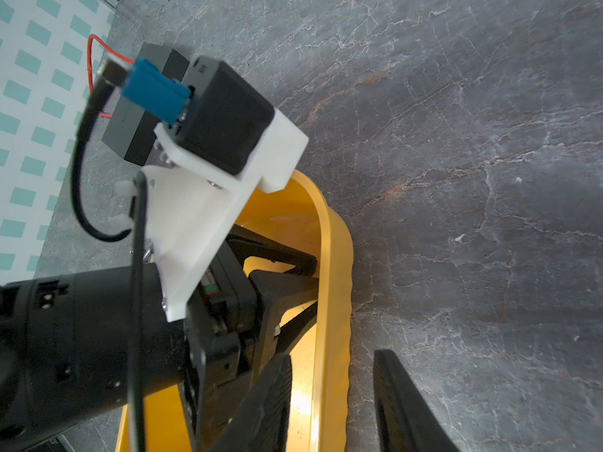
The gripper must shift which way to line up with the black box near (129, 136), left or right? Left.
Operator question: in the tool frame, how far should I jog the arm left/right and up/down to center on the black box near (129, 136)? Left: 29.1 centimeters, then up: 2.9 centimeters.
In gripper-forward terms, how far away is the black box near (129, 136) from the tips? ~31.9 centimeters.
